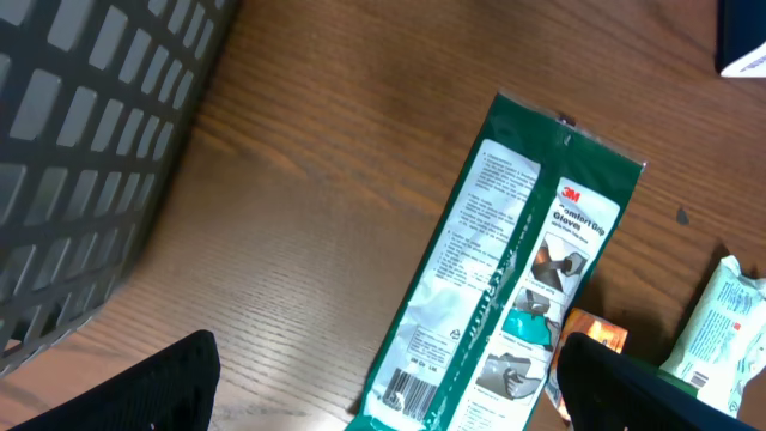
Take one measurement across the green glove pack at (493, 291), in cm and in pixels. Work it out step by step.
Physical size ≈ 12.2 cm
Edge pixels: (422, 259), (562, 322)
Size in pixels = √((562 − 422)² + (322 − 259)²) = 154 px
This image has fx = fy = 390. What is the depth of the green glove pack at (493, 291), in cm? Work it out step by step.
Distance = focal length × physical size / size in pixels = 390 × 12.2 / 154 = 30.9 cm
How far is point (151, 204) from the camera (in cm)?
27.6
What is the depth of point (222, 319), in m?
0.311
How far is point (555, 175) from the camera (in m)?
0.314
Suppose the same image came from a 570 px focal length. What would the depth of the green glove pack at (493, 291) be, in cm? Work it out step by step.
Distance = focal length × physical size / size in pixels = 570 × 12.2 / 154 = 45.2 cm
